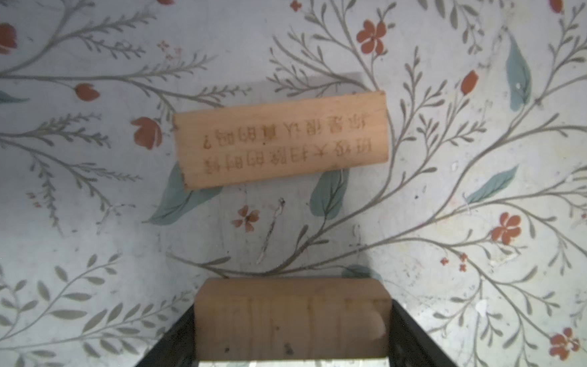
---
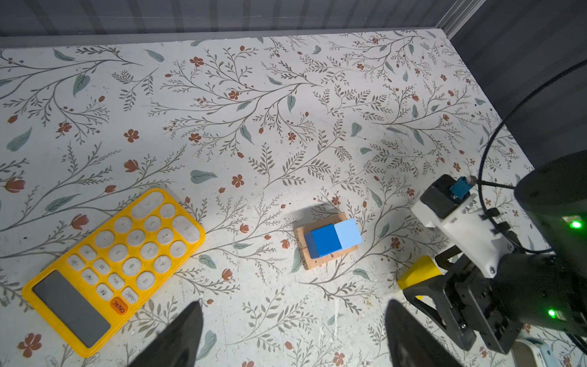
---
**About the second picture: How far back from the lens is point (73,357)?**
20.5 centimeters.

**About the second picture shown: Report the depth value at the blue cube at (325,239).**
26.0 centimeters.

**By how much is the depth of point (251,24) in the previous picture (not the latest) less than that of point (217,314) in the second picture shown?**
15.8 centimeters.

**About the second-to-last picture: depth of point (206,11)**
8.5 centimeters.

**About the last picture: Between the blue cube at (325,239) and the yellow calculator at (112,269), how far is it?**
22.2 centimeters.

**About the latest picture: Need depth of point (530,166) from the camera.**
47.8 centimeters.

